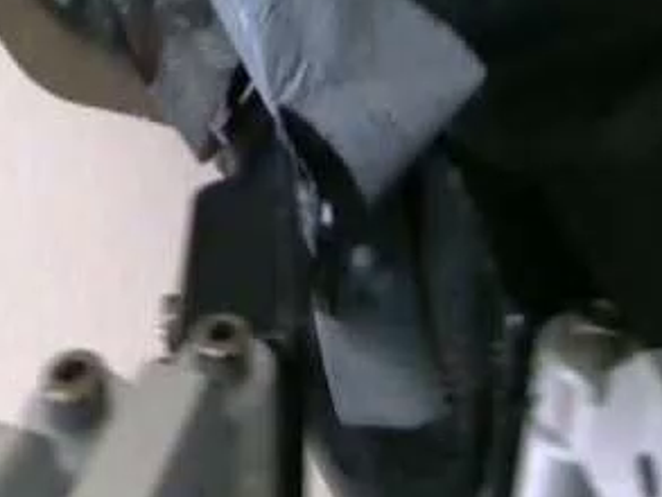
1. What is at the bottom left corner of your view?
It's a grey mechanical part with round, hollow ends, probably part of your gripper.
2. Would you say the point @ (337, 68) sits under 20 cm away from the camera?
Yep.
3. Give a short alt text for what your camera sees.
Blurry close-up of metallic parts and blue-grey material
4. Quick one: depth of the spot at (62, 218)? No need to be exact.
About 24 cm.
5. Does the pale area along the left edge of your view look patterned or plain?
Mostly plain
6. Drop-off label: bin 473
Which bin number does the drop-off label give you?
Bin 473
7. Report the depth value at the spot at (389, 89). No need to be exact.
About 12 cm.
